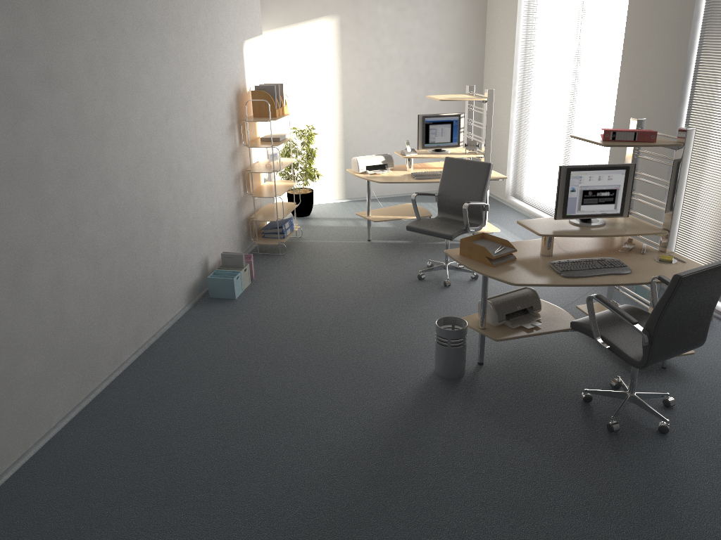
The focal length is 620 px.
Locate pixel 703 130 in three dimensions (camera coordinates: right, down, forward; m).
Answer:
(2.73, -1.11, 4.96)

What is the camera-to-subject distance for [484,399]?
3.93m

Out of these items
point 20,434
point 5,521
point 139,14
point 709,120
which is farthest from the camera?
point 709,120

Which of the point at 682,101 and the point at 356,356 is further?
the point at 682,101

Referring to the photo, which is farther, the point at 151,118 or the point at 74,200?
the point at 151,118

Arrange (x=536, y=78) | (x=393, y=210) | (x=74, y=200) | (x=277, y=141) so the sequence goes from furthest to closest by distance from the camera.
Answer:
(x=536, y=78) → (x=393, y=210) → (x=277, y=141) → (x=74, y=200)

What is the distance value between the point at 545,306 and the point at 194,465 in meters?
2.65

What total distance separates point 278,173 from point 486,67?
10.1 ft

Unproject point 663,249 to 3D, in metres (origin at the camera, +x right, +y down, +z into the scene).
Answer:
(2.06, -0.14, 4.25)

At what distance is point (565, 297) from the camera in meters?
5.35

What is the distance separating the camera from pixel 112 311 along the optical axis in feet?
13.9

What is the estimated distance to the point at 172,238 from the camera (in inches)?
197

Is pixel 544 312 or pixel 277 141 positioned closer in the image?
pixel 544 312

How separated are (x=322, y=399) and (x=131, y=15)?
114 inches

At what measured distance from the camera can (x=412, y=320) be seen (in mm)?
5005

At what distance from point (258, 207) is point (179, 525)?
4.31 metres

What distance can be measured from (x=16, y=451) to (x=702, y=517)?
3546 millimetres

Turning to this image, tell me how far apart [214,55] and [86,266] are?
2.53m

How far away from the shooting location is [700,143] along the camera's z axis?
501 cm

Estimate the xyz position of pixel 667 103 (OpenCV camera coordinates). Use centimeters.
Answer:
(256, -139, 522)

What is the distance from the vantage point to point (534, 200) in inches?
298

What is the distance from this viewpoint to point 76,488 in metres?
3.25

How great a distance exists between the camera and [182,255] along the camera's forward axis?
517cm
